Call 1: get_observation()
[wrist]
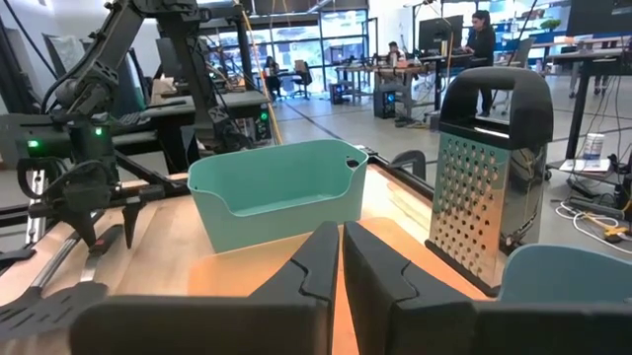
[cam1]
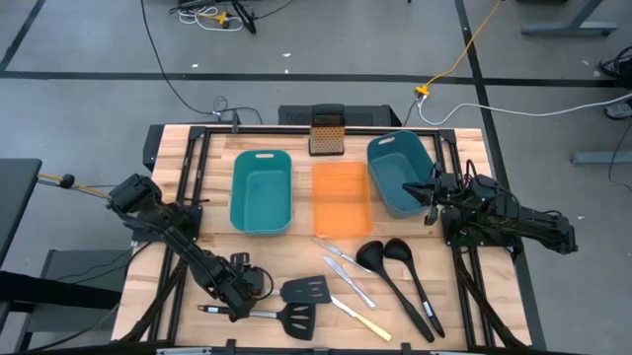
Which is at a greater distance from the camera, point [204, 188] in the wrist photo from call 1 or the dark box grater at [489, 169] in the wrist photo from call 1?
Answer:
point [204, 188] in the wrist photo from call 1
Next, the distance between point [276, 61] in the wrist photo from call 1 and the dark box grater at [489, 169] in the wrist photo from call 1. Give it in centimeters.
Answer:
552.2
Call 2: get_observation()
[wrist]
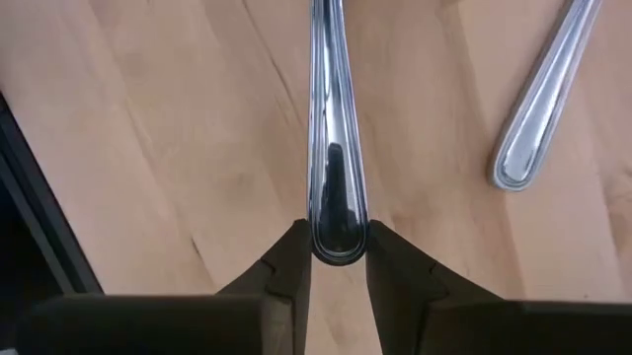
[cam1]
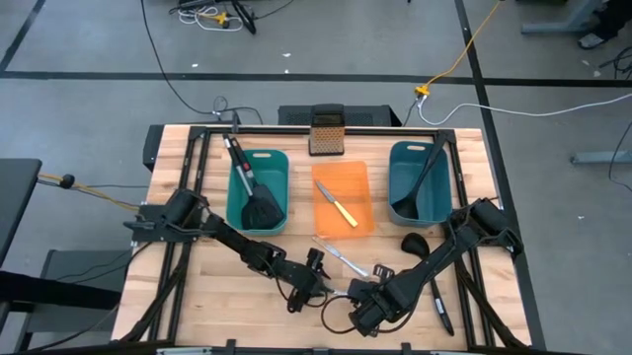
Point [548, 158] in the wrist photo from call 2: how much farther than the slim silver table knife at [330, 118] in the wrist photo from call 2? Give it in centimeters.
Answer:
4.1
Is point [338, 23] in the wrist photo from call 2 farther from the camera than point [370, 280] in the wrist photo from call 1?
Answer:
Yes.
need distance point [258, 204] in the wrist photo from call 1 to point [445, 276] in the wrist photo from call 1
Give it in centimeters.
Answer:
37.6
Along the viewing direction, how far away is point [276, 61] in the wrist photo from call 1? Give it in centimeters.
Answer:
542.1
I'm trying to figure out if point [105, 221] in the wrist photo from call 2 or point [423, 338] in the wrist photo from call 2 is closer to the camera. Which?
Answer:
point [423, 338] in the wrist photo from call 2
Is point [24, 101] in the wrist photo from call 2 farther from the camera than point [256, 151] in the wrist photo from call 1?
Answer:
No.
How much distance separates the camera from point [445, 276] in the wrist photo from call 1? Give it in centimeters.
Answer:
39.8
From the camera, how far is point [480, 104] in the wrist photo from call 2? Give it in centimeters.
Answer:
14.0
